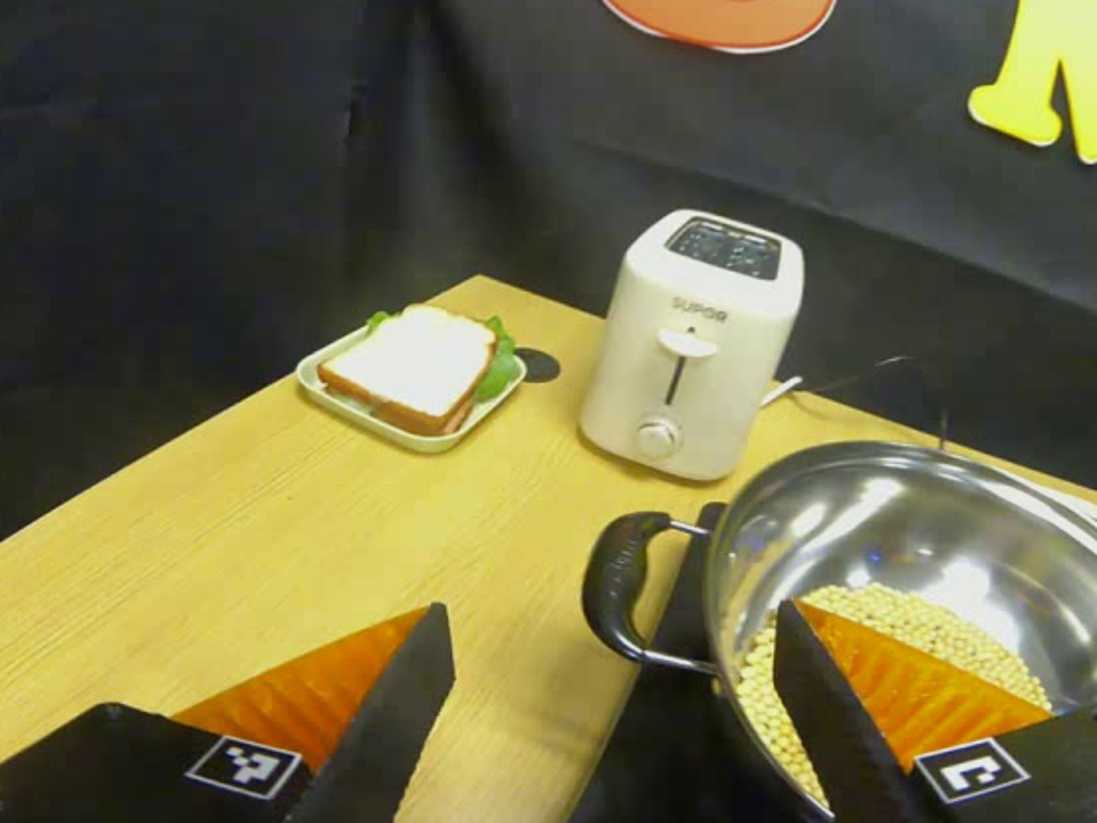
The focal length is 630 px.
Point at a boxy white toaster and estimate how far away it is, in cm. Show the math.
Pixel: (711, 274)
Edges: (607, 315), (774, 371)
Span in the image = sqrt((774 - 607)^2 + (371 - 315)^2) = 176 px
Actual span: about 11.1 cm
Distance from the camera = focal length * actual span / span in the image = 630 * 11.1 / 176 = 39.7 cm
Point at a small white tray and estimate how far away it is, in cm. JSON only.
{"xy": [350, 407], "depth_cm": 37.2}
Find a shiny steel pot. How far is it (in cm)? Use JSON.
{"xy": [897, 516], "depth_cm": 32.3}
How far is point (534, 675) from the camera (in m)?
0.249
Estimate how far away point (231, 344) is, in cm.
61.6
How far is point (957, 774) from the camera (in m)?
0.061
